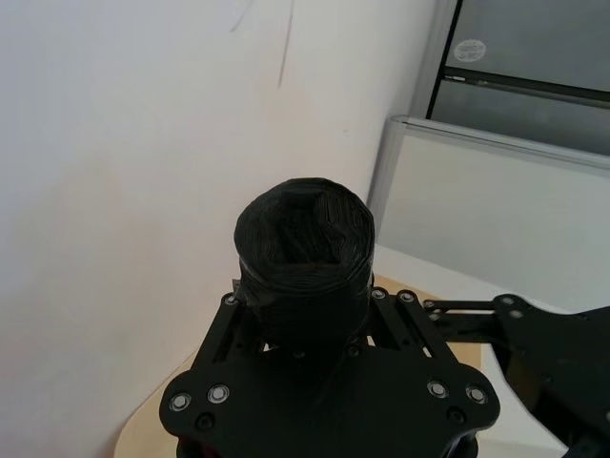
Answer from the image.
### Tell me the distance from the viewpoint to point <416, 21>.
27.8 inches

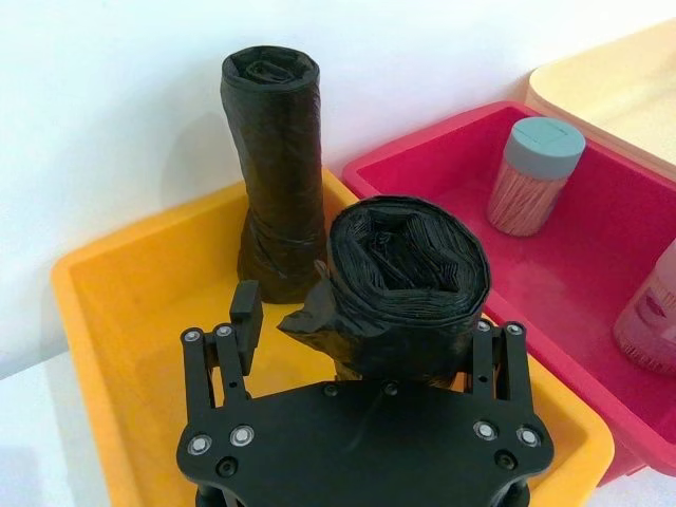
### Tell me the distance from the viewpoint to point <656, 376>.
10.1 inches

